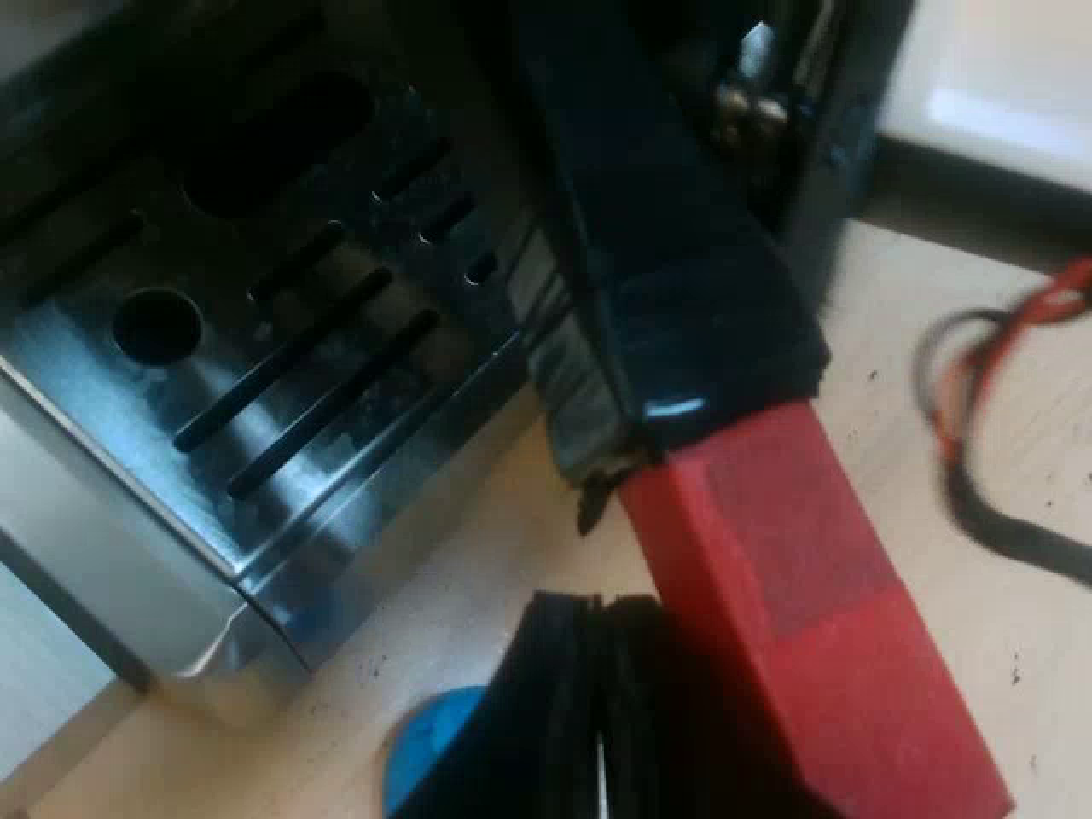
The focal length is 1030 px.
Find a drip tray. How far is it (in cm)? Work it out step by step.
Pixel: (256, 306)
Edges: (83, 106), (446, 460)
Apparent size = sqrt((446 - 83)^2 + (460 - 106)^2) = 507 px
Actual size ≈ 12.1 cm
Depth = focal length * actual size / apparent size = 1030 * 12.1 / 507 = 24.6 cm
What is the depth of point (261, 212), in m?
0.25
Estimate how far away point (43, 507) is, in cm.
22.4
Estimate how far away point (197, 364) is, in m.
0.24
